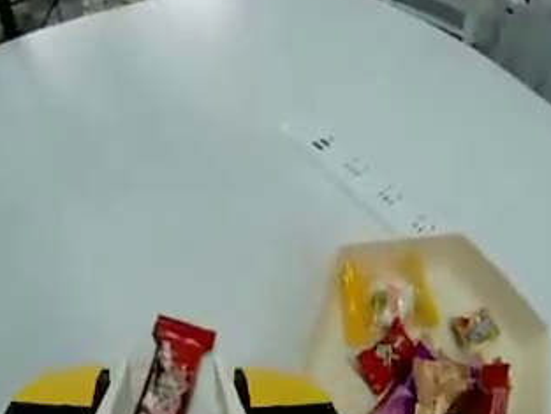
**Question:** How far does the camera sit from the red snack packet at [166, 406]? Give it in cm.
**Answer:** About 17.4 centimeters.

**Question:** Depth-wise, which is further back, the spot at pixel [286, 134] or the round white table at [78, 164]?
**Answer:** That's the spot at pixel [286, 134].

**Question:** Looking at this photo, what's the depth of the spot at pixel [411, 43]? Give it in cm.
**Answer:** 62.4 centimeters or so.

**Question:** Which of the cream container at [444, 240] or the spot at pixel [117, 314] is the shorter distance from the camera?
**Answer:** Looks like the spot at pixel [117, 314].

